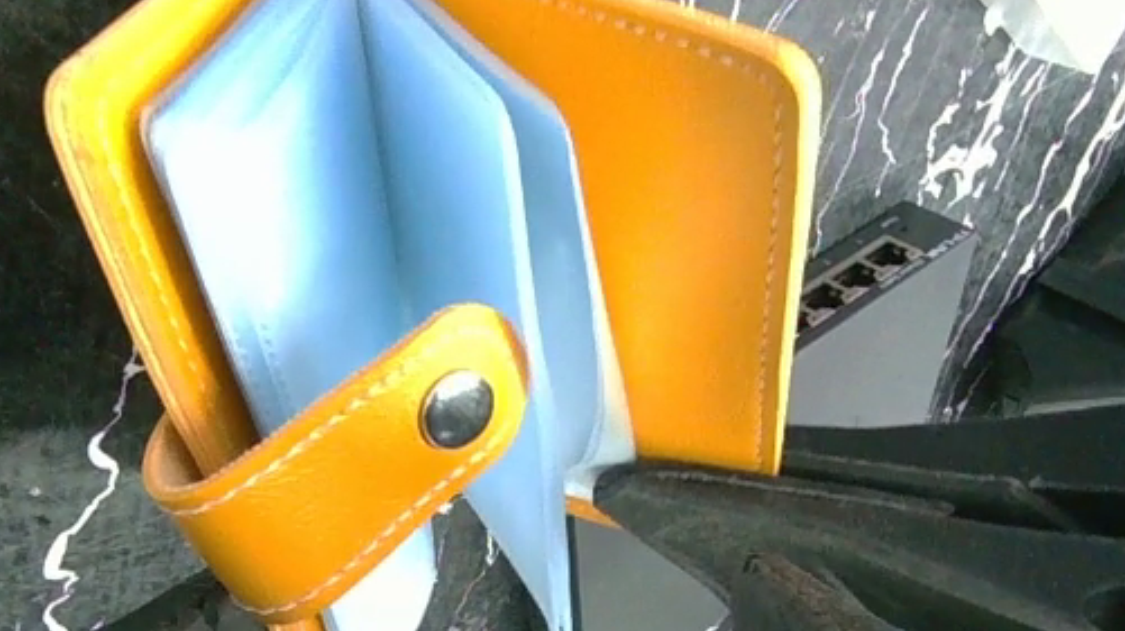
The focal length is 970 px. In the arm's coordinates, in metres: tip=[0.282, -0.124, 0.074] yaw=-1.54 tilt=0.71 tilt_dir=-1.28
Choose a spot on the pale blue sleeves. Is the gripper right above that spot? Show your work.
Pale blue sleeves: at (328, 169)
Where the gripper would land: (304, 378)
Error right in the image ≈ -0.011 m, ignoring height (the point only appears right of the landing spot because of the viewpoint)
Error up in the image ≈ 0.060 m
Image right, in the arm's axes = (cos(yaw), sin(yaw)) = (cos(-1.54), sin(-1.54)) = (0.031, -1.000)
Image up, in the arm's axes = (-sin(yaw), cos(yaw)) = (1.000, 0.031)
Move = error right × image right + error up × image up = -0.011 × (0.031, -1.000) + 0.060 × (1.000, 0.031) = (0.060, 0.013) m
New position = tip + move = (0.282, -0.124) + (0.060, 0.013) = (0.342, -0.111) m
Distance to move = √(0.060² + 0.013²) = 0.061 m
Lined up (within 0.02 m)? 0.061 ≥ 0.02, so no
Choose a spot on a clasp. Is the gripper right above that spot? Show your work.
Clasp: at (340, 472)
Where the gripper would land: (304, 378)
Error right in the image ≈ -0.029 m, ignoring height (the point only appears right of the landing spot because of the viewpoint)
Error up in the image ≈ 0.041 m, ignoring height (the point only appears below the landing spot because of the viewpoint)
Image right, in the arm's axes = (cos(yaw), sin(yaw)) = (cos(-1.54), sin(-1.54)) = (0.031, -1.000)
Image up, in the arm's axes = (-sin(yaw), cos(yaw)) = (1.000, 0.031)
Move = error right × image right + error up × image up = -0.029 × (0.031, -1.000) + 0.041 × (1.000, 0.031) = (0.040, 0.030) m
New position = tip + move = (0.282, -0.124) + (0.040, 0.030) = (0.322, -0.094) m
Distance to move = √(0.040² + 0.030²) = 0.050 m
Lined up (within 0.02 m)? 0.050 ≥ 0.02, so no
